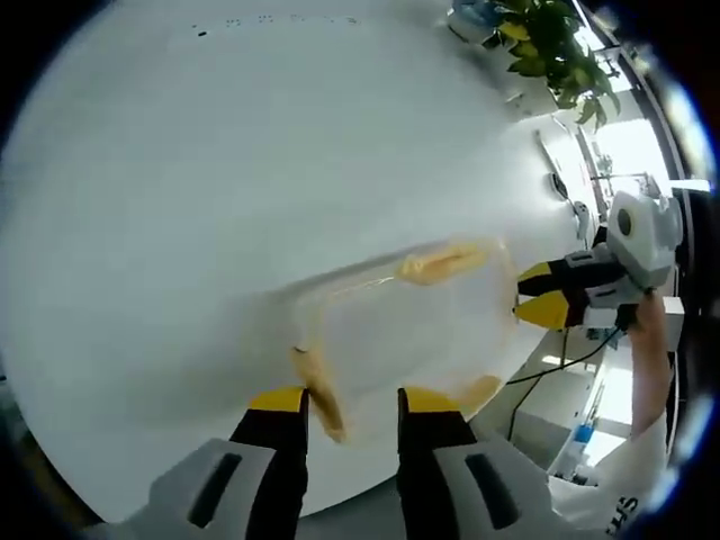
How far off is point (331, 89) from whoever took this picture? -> 184 millimeters
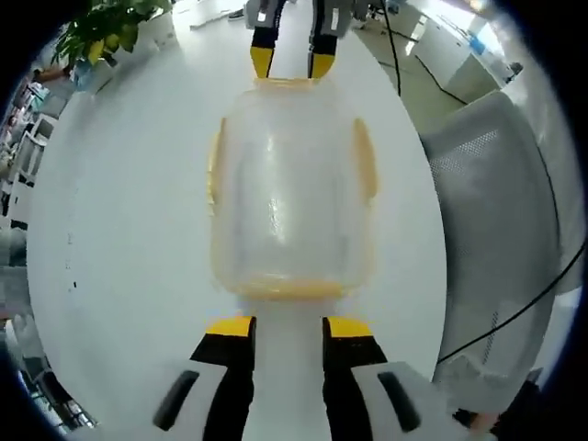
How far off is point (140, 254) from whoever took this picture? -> 189 millimeters
